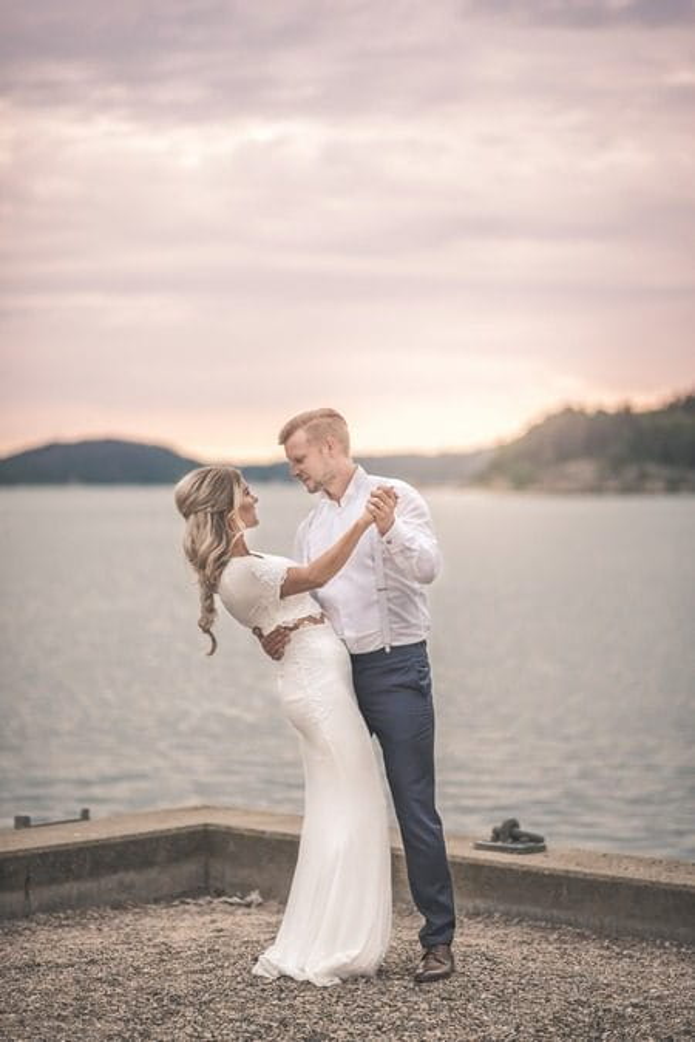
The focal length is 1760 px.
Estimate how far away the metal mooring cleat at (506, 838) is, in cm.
856.2
